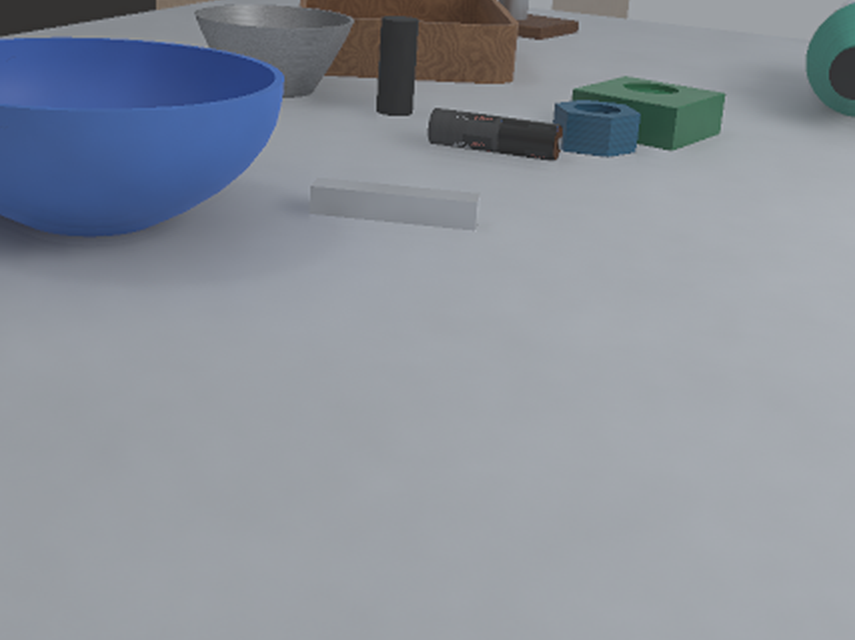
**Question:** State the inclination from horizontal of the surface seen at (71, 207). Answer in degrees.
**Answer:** 42

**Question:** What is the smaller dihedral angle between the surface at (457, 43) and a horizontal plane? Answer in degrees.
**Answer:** 90

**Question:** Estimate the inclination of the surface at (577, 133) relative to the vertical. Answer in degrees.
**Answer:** 1

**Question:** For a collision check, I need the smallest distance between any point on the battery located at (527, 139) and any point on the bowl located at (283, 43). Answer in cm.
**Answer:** 10.1

